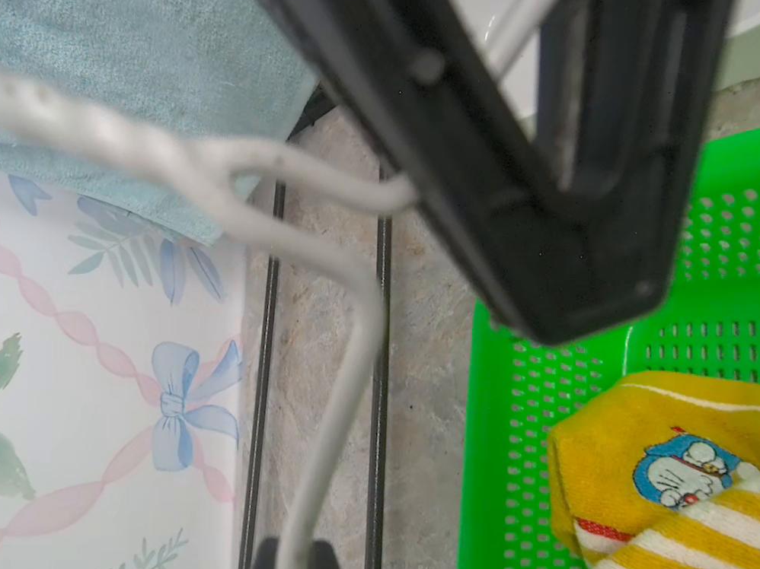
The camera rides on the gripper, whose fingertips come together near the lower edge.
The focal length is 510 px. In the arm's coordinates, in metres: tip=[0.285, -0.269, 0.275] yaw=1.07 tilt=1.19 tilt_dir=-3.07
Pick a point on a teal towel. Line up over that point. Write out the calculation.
Teal towel: pixel (96, 3)
Where the gripper would land: (693, 536)
Gap right in the image ~ -0.232 m
Gap up in the image ~ 0.341 m
Image right, in the arm's axes = (cos(yaw), sin(yaw)) = (cos(1.07), sin(1.07)) = (0.480, 0.877)
Image up, in the arm's axes = (-sin(yaw), cos(yaw)) = (-0.877, 0.480)
Move = gap right * image right + gap up * image up = -0.232 * (0.480, 0.877) + 0.341 * (-0.877, 0.480) = (-0.410, -0.040) m
Target = tip + move = (0.285, -0.269) + (-0.410, -0.040) = (-0.125, -0.309) m
Length of the move = sqrt((-0.410)**2 + (-0.040)**2) = 0.412 m
Lined up before moving (within 0.02 m)? 0.412 >= 0.02, so no
